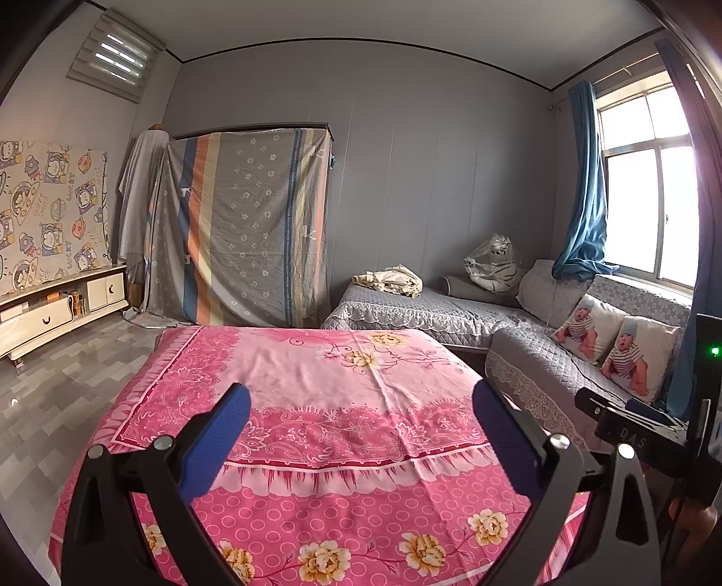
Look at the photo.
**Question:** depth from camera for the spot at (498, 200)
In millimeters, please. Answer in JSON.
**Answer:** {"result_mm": 2293}

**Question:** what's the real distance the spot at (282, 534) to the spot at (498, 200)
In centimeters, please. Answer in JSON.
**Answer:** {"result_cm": 280.9}

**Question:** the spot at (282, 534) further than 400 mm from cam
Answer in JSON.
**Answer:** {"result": false}

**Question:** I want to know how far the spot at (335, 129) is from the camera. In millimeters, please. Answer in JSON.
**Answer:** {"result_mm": 2145}

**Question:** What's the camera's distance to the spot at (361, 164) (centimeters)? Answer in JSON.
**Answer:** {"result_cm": 223.9}

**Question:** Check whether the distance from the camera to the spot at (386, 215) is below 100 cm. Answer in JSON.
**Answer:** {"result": false}

